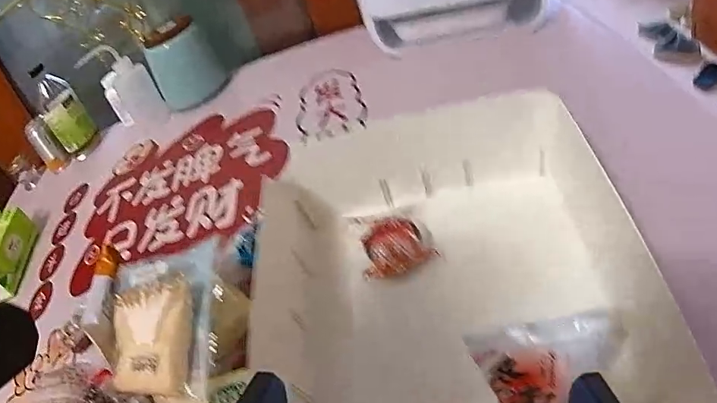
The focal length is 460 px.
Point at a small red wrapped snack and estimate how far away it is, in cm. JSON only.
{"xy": [395, 247], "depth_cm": 36.4}
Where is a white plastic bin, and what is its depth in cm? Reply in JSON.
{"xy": [304, 310], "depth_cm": 34.5}
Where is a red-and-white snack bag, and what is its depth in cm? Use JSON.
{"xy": [528, 401], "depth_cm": 23.7}
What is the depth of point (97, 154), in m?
0.651
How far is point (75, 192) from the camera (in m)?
0.593
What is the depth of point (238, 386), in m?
0.316
